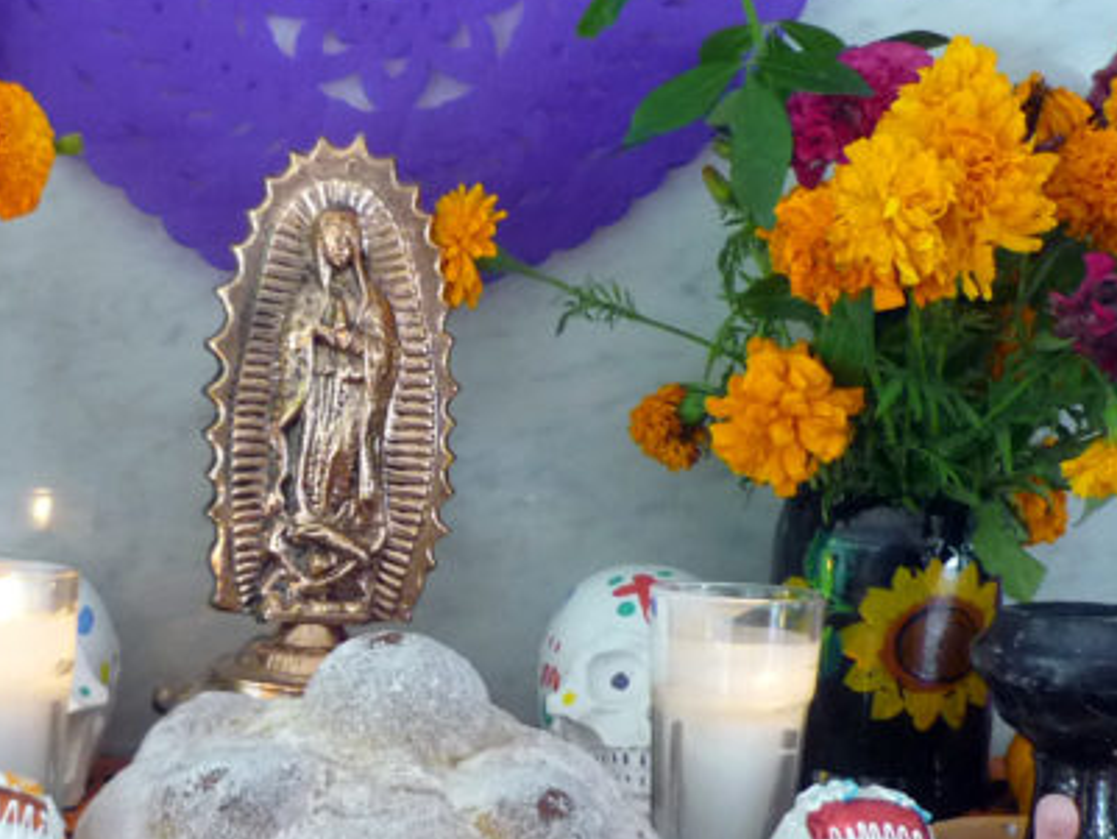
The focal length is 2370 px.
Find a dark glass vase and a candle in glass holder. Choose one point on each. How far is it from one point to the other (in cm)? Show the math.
Dark glass vase: at (895, 648), depth ≈ 90.5 cm
Candle in glass holder: at (731, 720), depth ≈ 83.9 cm
Gap across the image ≈ 7.6 cm
Depth gap = 90.5 - 83.9 = 6.6 cm
Total distance = √(gap across the image² + depth gap²) = √(7.6² + 6.6²) = 10.1 cm
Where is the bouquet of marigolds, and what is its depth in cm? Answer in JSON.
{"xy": [981, 266], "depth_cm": 84.0}
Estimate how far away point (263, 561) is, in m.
0.960
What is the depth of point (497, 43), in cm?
103.5
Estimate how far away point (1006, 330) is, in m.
0.901
